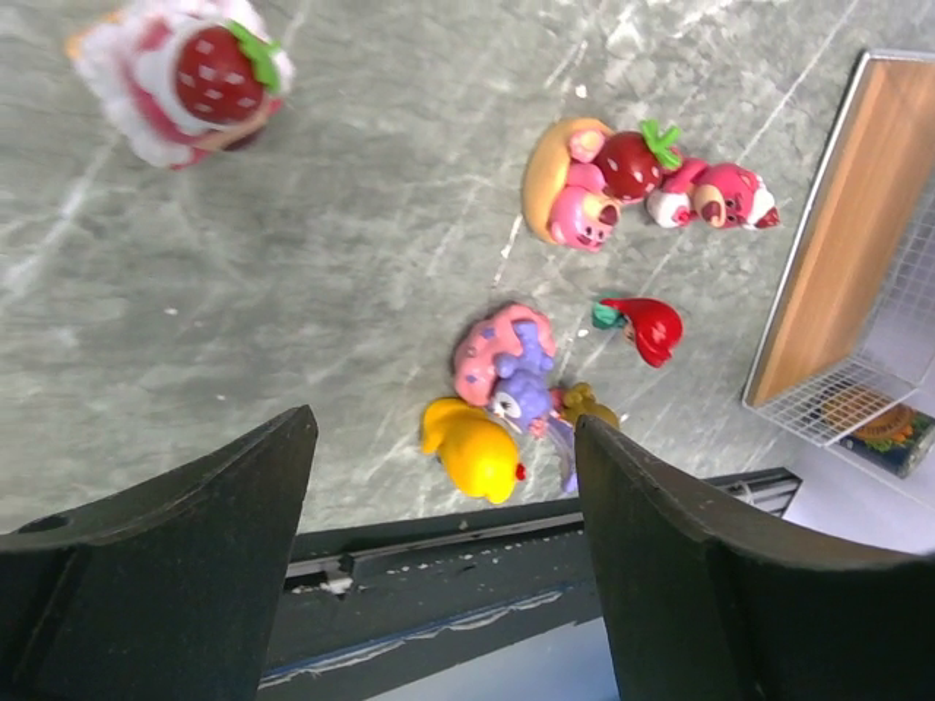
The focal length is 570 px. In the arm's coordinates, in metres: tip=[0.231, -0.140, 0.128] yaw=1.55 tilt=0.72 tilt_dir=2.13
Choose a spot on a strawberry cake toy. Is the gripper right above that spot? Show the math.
Strawberry cake toy: pixel (190, 76)
Going straight down, the gripper lands at: (281, 279)
Error right in the image ≈ -0.034 m
Error up in the image ≈ 0.080 m
Image right, in the arm's axes = (cos(yaw), sin(yaw)) = (cos(1.55), sin(1.55)) = (0.021, 1.000)
Image up, in the arm's axes = (-sin(yaw), cos(yaw)) = (-1.000, 0.021)
Move = error right * image right + error up * image up = -0.034 * (0.021, 1.000) + 0.080 * (-1.000, 0.021) = (-0.081, -0.032) m
Goal = tip + move = (0.231, -0.140) + (-0.081, -0.032) = (0.150, -0.172) m
Length of the move = sqrt((-0.081)^2 + (-0.032)^2) = 0.087 m
Lined up (within 0.02 m)? 0.087 >= 0.02, so no
